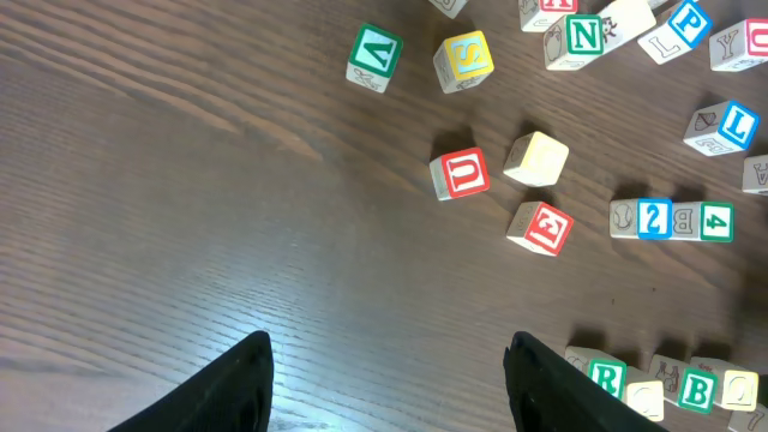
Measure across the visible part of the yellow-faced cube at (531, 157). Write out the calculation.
Physical span: about 3.9 cm
Edge pixels: (512, 148), (561, 172)
Span in the image = sqrt((561 - 512)^2 + (172 - 148)^2) = 55 px
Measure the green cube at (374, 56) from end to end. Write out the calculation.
Physical span: about 3.8 cm
Edge pixels: (363, 85), (384, 31)
Span in the image = sqrt((384 - 363)^2 + (85 - 31)^2) = 58 px
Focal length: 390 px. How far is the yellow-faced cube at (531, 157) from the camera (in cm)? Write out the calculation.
Depth = focal length * physical span / span in the image = 390 * 3.9 / 55 = 27.7 cm
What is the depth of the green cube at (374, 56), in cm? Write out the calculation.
Depth = focal length * physical span / span in the image = 390 * 3.8 / 58 = 25.6 cm
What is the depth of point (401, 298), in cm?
29.0
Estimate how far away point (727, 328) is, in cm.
33.1
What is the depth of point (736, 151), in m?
0.335
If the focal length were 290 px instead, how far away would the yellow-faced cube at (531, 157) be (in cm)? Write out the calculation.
Depth = focal length * physical span / span in the image = 290 * 3.9 / 55 = 20.6 cm
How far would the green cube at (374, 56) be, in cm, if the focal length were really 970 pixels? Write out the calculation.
Depth = focal length * physical span / span in the image = 970 * 3.8 / 58 = 63.6 cm
